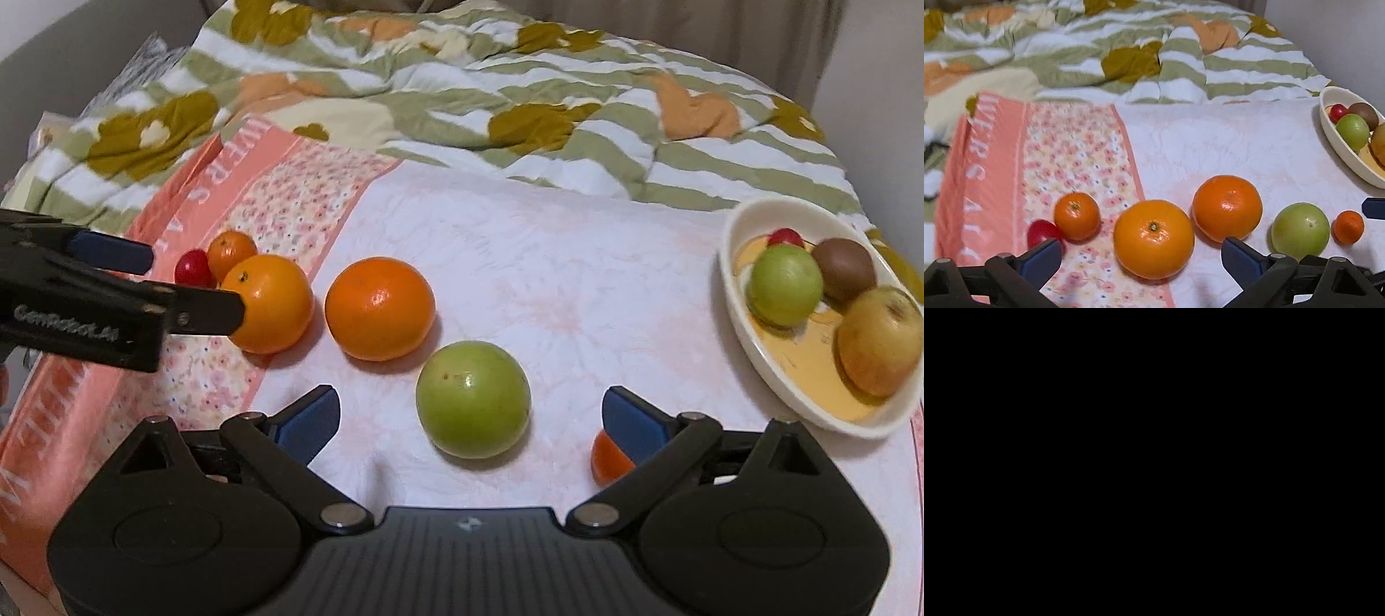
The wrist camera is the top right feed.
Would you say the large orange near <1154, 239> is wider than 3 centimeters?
yes
